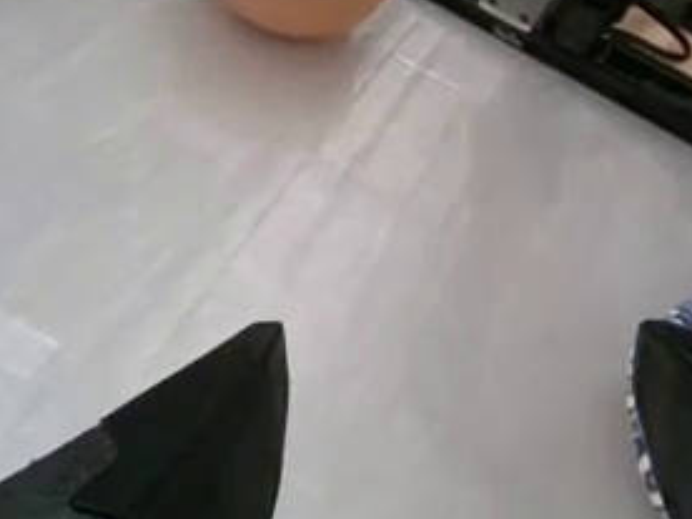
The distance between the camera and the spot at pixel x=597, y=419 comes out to 490 mm.
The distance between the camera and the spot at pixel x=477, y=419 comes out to 464 mm.
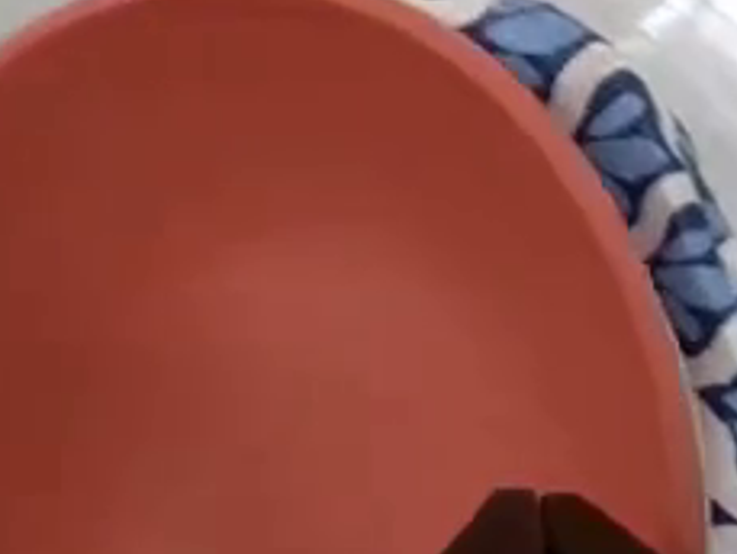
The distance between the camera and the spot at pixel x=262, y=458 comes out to 176 mm.
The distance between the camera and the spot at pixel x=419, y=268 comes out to 162 mm.
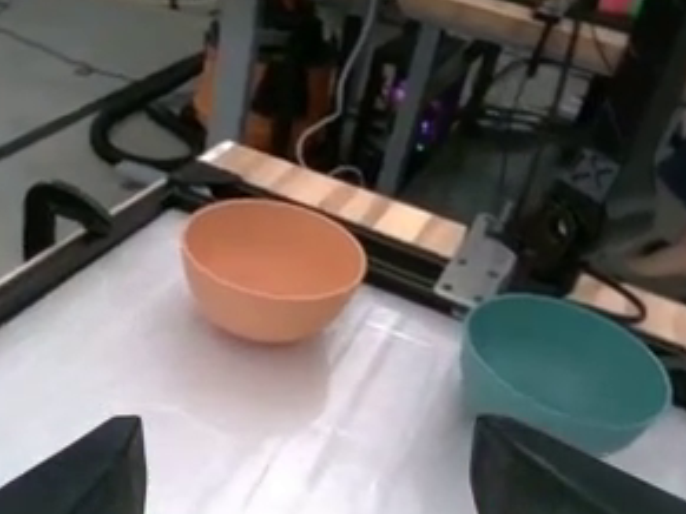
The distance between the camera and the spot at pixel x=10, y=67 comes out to 3546 mm.
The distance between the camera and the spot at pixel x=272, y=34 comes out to 2812 mm.
